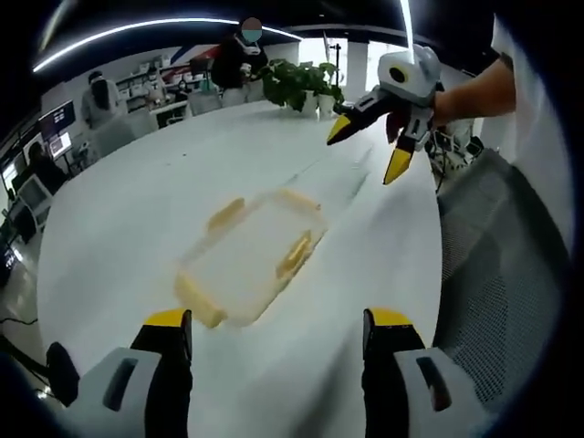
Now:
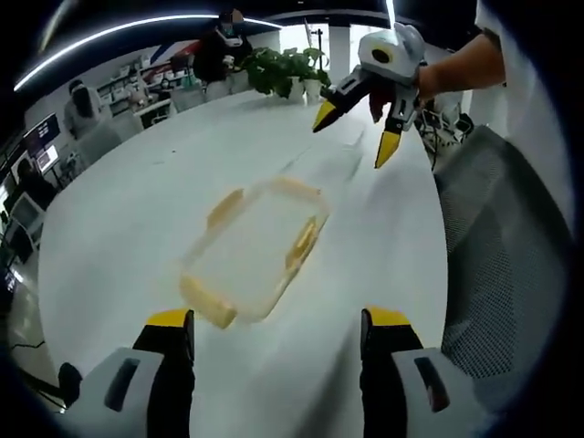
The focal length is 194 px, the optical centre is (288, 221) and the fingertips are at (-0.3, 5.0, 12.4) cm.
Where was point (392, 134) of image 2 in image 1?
[404, 152]
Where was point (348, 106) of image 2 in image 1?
[364, 123]
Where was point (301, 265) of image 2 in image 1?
[292, 277]
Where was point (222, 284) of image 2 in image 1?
[215, 287]
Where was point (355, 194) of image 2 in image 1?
[357, 211]
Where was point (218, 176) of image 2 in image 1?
[224, 183]
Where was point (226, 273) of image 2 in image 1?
[221, 277]
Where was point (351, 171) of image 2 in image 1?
[355, 188]
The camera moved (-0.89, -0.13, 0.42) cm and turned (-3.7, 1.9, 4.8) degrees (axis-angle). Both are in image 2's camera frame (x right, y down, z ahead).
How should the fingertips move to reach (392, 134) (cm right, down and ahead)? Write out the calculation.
Match in image 1: (404, 152)
Lens distortion: too large to triangulate
Depth: about 19.6 cm
Right of the camera: about 12.9 cm
Down from the camera: about -10.7 cm
Offset = (right, down, depth) - fingertips = (12.9, -10.7, 19.6) - (-0.3, 5.0, 12.4) = (13.2, -15.7, 7.2) cm
Is that point where the fingertips would close? no
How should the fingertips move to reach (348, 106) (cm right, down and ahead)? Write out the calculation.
Match in image 1: (364, 123)
Lens distortion: too large to triangulate
Depth: about 22.7 cm
Right of the camera: about 8.4 cm
Down from the camera: about -16.0 cm
Offset = (right, down, depth) - fingertips = (8.4, -16.0, 22.7) - (-0.3, 5.0, 12.4) = (8.7, -21.0, 10.3) cm
Is that point where the fingertips would close? no
